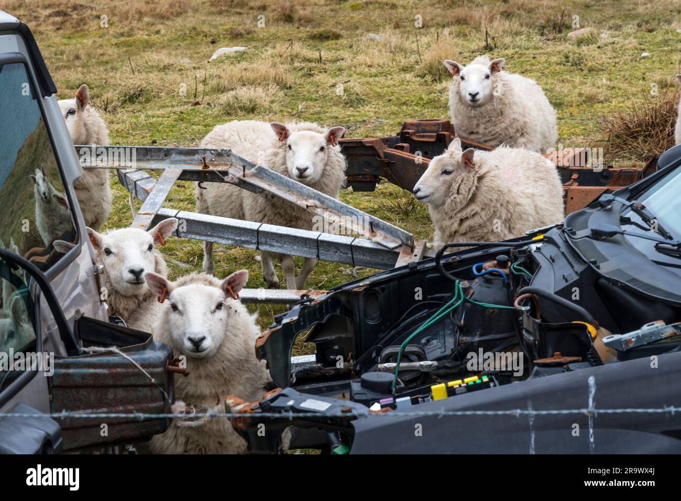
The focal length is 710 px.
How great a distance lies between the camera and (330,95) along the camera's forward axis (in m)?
13.6

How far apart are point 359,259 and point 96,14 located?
2180 centimetres

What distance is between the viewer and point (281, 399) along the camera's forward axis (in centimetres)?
279

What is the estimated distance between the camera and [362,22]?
70.3ft

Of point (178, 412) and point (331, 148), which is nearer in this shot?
point (178, 412)

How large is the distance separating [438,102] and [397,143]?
540cm

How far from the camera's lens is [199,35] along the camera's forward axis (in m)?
20.6

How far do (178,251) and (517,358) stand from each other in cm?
536

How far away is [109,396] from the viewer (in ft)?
9.20

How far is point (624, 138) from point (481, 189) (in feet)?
17.1

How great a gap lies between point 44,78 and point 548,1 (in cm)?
2148

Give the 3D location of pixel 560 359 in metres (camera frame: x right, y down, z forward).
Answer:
(0.82, 0.41, 2.66)

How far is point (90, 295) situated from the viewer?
10.6ft

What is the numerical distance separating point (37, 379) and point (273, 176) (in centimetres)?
345

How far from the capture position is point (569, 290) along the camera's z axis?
9.77 feet

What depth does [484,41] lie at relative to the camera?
17109 millimetres

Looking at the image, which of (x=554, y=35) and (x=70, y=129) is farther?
(x=554, y=35)

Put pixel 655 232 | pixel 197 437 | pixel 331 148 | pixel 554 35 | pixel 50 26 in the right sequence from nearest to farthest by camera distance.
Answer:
pixel 655 232 < pixel 197 437 < pixel 331 148 < pixel 554 35 < pixel 50 26

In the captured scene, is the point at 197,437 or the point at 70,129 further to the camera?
the point at 70,129

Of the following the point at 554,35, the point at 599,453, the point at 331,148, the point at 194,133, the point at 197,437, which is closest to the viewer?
the point at 599,453

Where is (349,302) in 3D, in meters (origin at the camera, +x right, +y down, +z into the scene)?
(0.05, 0.28, 3.89)

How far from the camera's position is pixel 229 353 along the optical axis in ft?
13.5

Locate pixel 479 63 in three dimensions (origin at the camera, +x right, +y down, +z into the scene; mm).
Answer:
(1651, -2225, 8430)
